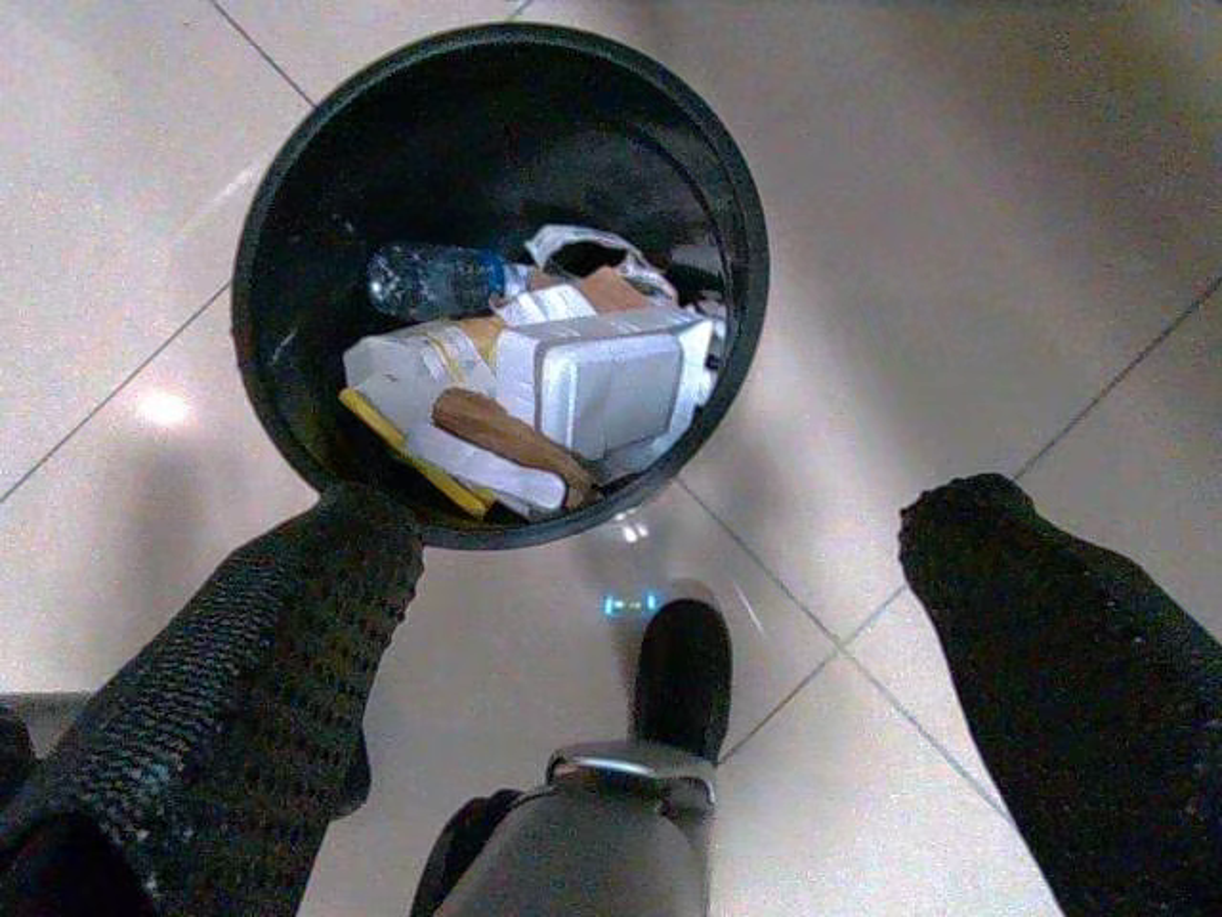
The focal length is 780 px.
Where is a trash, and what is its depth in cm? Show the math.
Location: (422, 281)
Endpoints: (367, 282), (527, 282)
Apparent size = 527 - 367 = 160 px
Actual size ≈ 10.6 cm
Depth = focal length * actual size / apparent size = 780 * 10.6 / 160 = 51.7 cm
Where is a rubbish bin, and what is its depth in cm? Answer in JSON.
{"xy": [482, 134], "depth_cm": 47.9}
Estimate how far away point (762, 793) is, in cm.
56.8
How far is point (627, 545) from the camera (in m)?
0.60
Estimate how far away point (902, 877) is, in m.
0.54
